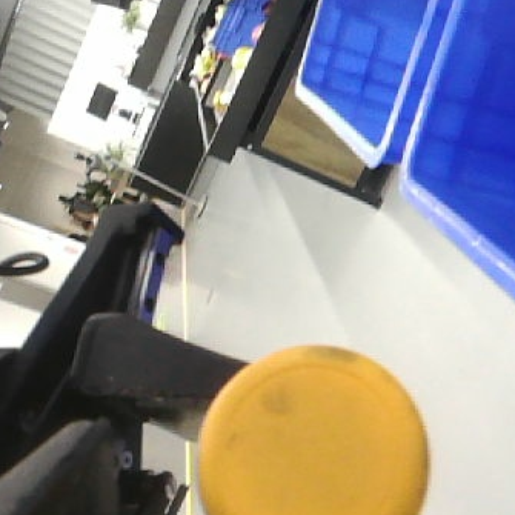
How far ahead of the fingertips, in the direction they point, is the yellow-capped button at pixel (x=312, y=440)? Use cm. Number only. 0.7
